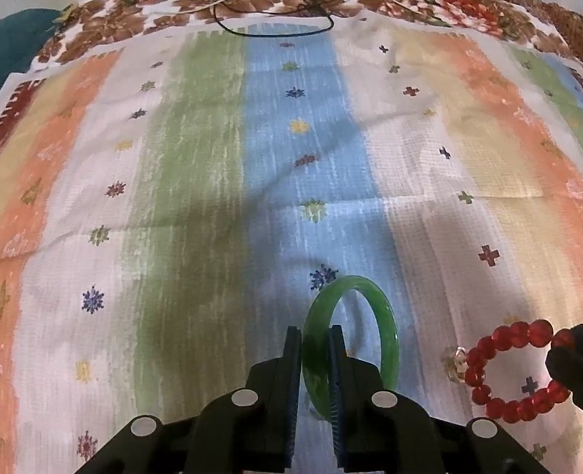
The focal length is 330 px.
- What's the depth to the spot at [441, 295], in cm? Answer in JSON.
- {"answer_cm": 22.5}
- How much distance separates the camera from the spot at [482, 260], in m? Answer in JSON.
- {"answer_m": 0.237}
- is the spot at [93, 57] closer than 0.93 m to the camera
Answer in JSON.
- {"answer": true}
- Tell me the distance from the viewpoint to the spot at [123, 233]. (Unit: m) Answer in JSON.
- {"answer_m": 0.258}
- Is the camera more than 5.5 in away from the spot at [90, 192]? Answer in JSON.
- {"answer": true}
